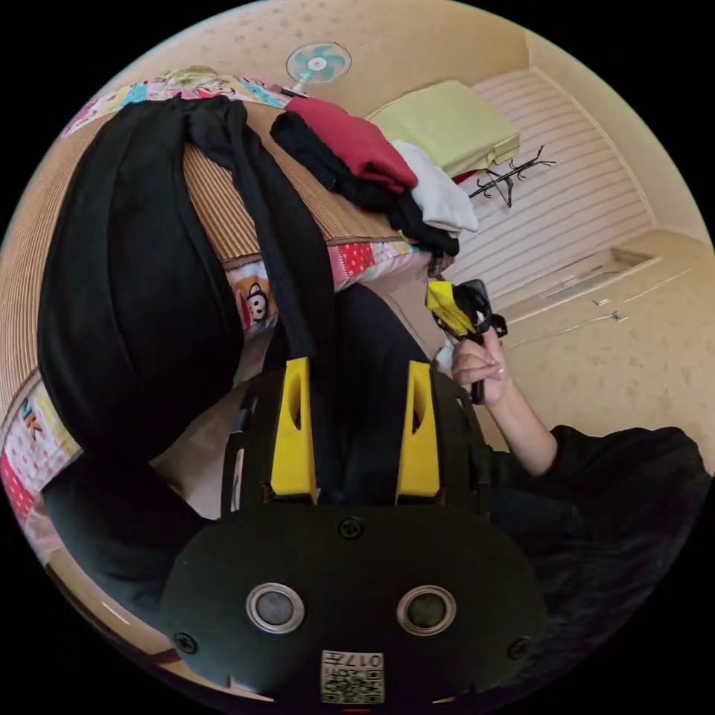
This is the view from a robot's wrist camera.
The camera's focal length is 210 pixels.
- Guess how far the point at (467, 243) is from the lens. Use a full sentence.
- Relative to the camera, the point at (467, 243) sits at a depth of 1.74 metres.
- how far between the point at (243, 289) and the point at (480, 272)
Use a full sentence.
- The estimated distance from the point at (480, 272) to the point at (243, 289) is 2.30 metres.
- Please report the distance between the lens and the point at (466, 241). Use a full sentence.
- From the lens, the point at (466, 241) is about 1.73 metres away.
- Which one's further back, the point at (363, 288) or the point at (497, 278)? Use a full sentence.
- Of the point at (363, 288) and the point at (497, 278), the one with the larger depth is the point at (497, 278).
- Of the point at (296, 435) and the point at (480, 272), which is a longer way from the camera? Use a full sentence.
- Looking at the point at (296, 435) and the point at (480, 272), the one further back is the point at (480, 272).
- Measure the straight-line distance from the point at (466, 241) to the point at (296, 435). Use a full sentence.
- The point at (466, 241) and the point at (296, 435) are 2.35 metres apart.
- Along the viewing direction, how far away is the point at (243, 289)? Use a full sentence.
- Measured from the camera, the point at (243, 289) is 0.20 metres away.
